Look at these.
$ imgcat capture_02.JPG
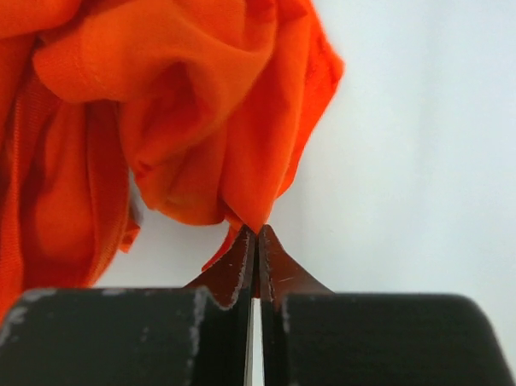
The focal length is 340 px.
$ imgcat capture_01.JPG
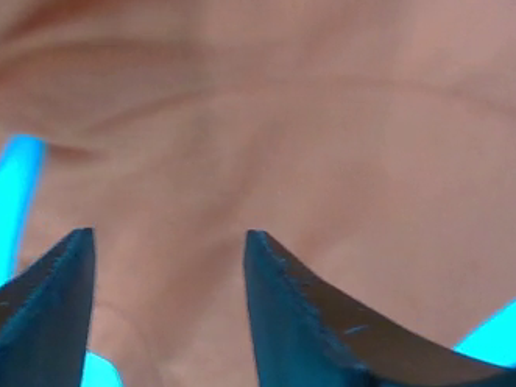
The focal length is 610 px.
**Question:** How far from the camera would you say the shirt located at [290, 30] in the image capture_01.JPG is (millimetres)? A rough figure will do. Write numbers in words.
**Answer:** one hundred eighty-nine millimetres

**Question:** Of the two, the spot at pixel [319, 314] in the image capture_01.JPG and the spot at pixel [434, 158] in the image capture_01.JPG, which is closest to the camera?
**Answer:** the spot at pixel [319, 314] in the image capture_01.JPG

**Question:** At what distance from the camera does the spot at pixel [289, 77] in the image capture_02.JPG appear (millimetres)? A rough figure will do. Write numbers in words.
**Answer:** one hundred forty-two millimetres

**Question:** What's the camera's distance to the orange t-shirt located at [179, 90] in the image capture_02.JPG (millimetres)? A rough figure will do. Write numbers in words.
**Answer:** one hundred twenty-five millimetres

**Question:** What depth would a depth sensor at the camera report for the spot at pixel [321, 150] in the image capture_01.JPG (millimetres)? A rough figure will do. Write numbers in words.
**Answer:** two hundred five millimetres

